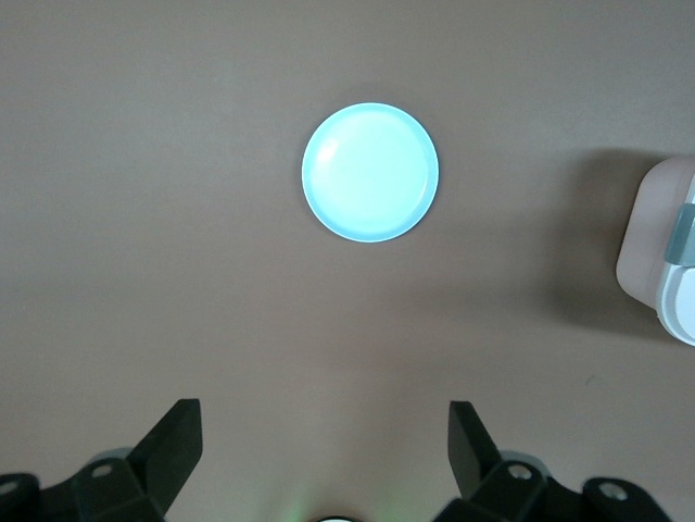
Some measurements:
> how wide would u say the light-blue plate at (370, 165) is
0.185 metres, roughly.
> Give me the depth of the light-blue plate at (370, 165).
Approximately 0.581 metres.
